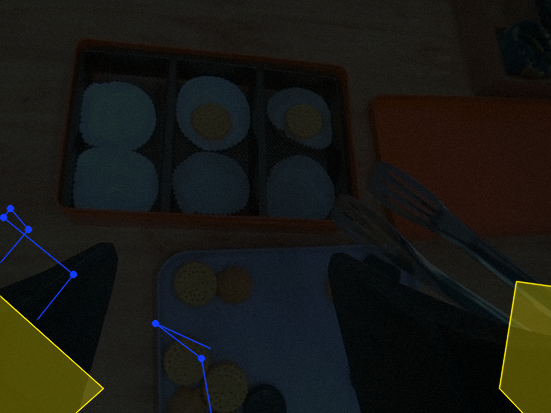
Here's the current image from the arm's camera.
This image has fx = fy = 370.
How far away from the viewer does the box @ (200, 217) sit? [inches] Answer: Around 15.0 in
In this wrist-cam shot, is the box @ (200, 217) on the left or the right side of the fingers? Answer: Left
